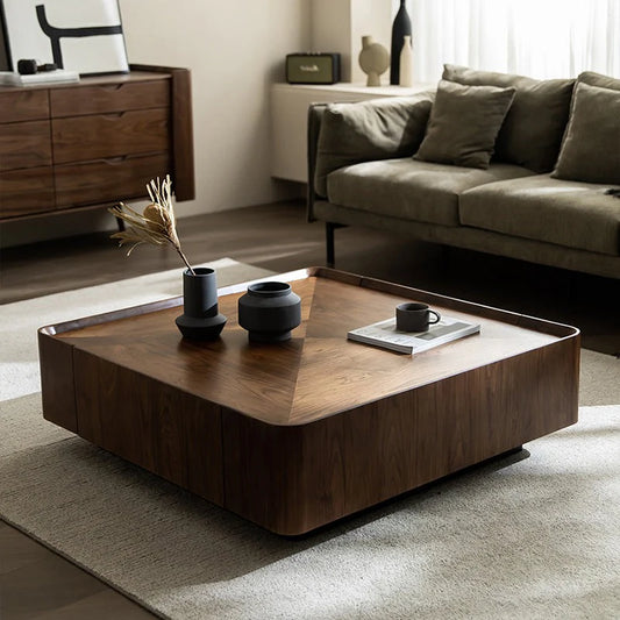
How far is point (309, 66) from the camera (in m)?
6.227
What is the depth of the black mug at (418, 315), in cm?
288.5
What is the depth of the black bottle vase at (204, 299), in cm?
288.3
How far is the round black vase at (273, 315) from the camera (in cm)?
281.6
